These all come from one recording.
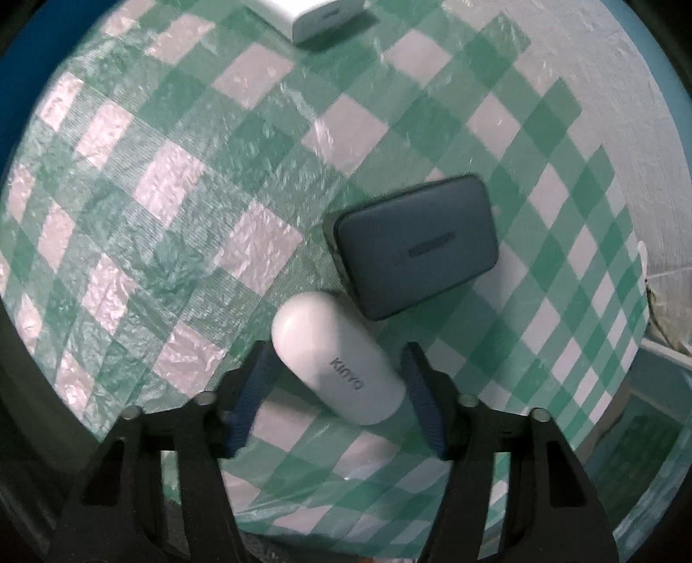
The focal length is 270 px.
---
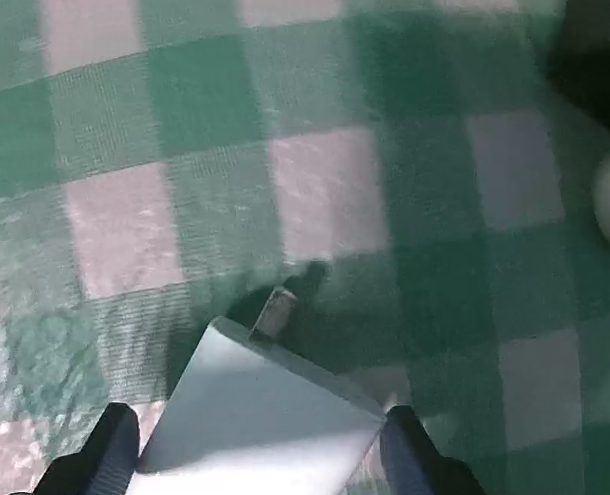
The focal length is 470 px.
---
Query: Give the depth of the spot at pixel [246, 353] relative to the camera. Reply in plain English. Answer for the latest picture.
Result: From the lens, the spot at pixel [246, 353] is about 103mm away.
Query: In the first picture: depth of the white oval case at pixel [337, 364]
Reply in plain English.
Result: The camera depth at the white oval case at pixel [337, 364] is 104mm.
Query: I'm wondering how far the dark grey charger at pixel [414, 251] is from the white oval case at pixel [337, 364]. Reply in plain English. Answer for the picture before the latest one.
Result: distance from the white oval case at pixel [337, 364] to the dark grey charger at pixel [414, 251] is roughly 53mm
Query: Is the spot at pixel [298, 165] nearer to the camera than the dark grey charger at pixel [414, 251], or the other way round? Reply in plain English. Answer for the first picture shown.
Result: Between the spot at pixel [298, 165] and the dark grey charger at pixel [414, 251], the nearer to the camera turns out to be the dark grey charger at pixel [414, 251].
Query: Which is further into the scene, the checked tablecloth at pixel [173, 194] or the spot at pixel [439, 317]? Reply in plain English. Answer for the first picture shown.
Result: In terms of distance to the camera, between the checked tablecloth at pixel [173, 194] and the spot at pixel [439, 317] the larger belongs to the spot at pixel [439, 317].
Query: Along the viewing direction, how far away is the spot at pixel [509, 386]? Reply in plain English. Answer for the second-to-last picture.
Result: The depth of the spot at pixel [509, 386] is 149mm.
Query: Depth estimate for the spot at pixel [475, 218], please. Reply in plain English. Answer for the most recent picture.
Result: Relative to the camera, the spot at pixel [475, 218] sits at a depth of 131mm.
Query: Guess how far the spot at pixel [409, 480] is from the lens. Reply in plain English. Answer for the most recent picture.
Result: Measured from the camera, the spot at pixel [409, 480] is 89mm away.
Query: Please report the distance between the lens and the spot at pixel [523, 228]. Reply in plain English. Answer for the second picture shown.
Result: The z-distance from the camera to the spot at pixel [523, 228] is 131mm.
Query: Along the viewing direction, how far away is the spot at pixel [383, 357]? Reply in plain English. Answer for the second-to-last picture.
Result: The distance from the camera to the spot at pixel [383, 357] is 112mm.
